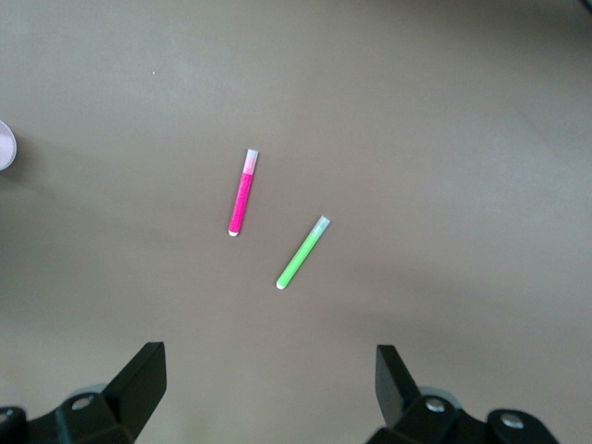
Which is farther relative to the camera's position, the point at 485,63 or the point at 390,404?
the point at 485,63

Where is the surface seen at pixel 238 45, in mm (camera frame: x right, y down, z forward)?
(-86, -255, 510)

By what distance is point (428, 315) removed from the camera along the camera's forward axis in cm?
57.1

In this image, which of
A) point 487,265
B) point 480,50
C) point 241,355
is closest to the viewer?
point 480,50

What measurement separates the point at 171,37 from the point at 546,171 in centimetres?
58.3

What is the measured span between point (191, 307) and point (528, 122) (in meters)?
0.587

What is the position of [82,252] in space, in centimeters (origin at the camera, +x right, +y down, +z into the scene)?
(-34.5, 4.6, 56.9)

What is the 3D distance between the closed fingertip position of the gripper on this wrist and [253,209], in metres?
0.398

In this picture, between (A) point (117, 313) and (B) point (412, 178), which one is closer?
(B) point (412, 178)

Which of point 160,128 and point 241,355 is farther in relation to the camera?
point 241,355

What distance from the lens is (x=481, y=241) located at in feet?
1.798

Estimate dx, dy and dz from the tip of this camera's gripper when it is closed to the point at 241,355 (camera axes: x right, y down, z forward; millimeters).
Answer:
(-83, 159, 428)

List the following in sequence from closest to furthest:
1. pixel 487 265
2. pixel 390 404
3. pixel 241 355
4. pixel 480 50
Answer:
pixel 390 404 < pixel 480 50 < pixel 487 265 < pixel 241 355

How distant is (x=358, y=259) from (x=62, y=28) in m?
0.553

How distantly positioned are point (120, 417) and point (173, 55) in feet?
1.700

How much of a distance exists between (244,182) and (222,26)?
0.224 metres

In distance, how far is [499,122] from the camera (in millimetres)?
517

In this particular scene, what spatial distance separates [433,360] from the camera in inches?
22.97

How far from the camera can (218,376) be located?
600mm

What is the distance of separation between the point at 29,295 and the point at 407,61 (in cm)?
69.9

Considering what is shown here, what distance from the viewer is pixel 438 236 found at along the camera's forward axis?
21.58 inches

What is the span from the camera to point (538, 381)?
23.01 inches

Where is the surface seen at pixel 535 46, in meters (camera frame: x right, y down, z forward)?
(0.333, -0.249, 0.499)

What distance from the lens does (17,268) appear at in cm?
57.7

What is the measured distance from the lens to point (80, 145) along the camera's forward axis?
0.540 m

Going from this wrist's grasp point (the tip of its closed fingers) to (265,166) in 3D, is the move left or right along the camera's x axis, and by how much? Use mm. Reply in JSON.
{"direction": "left", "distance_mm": 38}

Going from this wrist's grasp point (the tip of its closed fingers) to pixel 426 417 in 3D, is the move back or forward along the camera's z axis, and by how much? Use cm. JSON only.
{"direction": "back", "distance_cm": 6.4}
